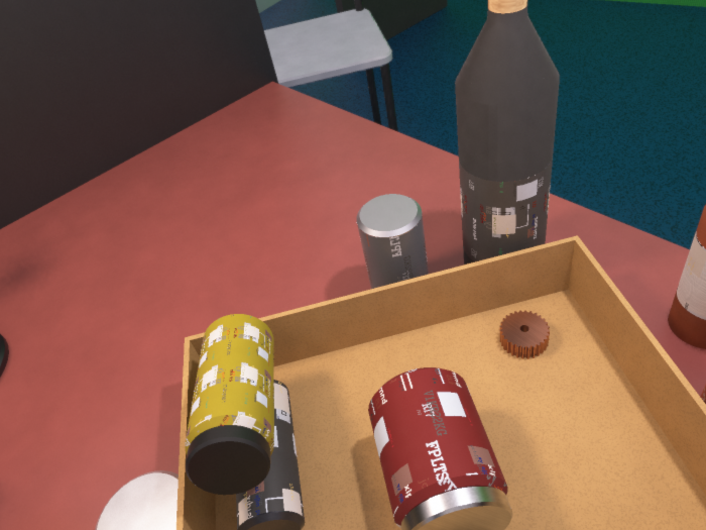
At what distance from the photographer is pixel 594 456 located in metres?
0.471

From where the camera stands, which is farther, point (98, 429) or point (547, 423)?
point (98, 429)

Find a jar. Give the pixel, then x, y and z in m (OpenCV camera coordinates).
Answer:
(438,462), at (0.061, 0.140, 0.400)

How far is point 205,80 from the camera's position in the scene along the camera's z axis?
100.2 centimetres

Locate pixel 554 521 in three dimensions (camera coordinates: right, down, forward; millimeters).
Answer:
(158, 201, 441)

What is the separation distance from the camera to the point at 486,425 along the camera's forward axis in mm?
508

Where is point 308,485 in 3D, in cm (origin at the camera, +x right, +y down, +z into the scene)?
(-3.9, 19.3, 49.8)

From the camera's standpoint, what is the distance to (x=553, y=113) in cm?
48.1

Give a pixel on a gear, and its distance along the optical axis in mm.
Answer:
(524, 334), 549 mm

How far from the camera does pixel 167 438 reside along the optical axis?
22.07 inches

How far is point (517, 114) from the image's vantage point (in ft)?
1.514

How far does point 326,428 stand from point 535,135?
1.070 feet

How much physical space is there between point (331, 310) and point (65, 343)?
0.349m

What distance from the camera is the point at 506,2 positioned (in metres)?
0.428

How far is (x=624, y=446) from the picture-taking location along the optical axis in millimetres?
473

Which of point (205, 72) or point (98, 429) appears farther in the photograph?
point (205, 72)

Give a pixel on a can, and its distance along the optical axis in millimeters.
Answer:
(392, 239), 541 millimeters

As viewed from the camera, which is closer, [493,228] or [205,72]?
[493,228]

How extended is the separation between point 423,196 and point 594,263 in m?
0.286

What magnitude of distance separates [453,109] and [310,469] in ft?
6.391
